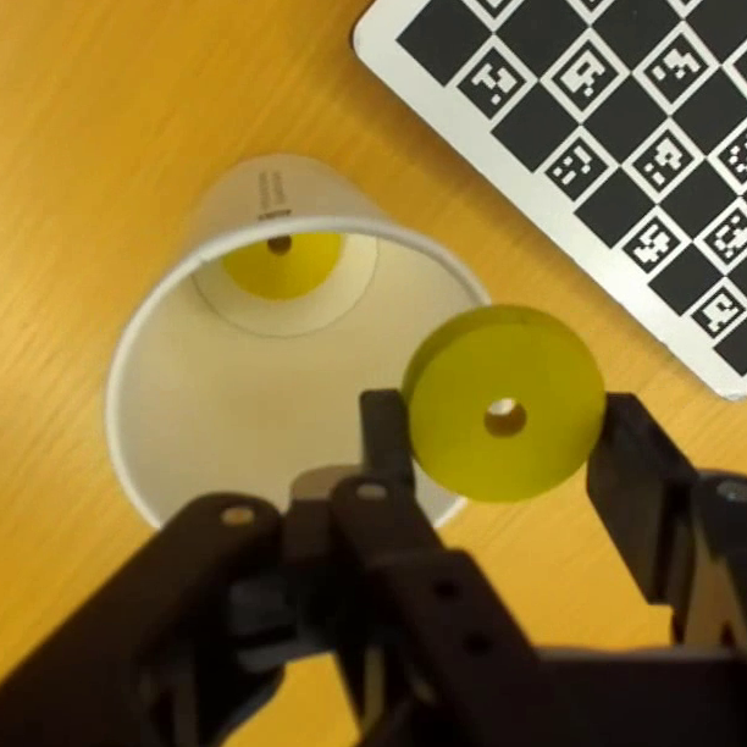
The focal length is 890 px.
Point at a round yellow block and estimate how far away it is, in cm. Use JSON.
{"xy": [501, 387], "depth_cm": 16.1}
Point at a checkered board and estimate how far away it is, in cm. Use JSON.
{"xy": [740, 70], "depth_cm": 26.8}
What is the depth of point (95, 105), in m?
0.264
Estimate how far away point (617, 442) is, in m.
0.153
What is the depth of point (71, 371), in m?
0.300
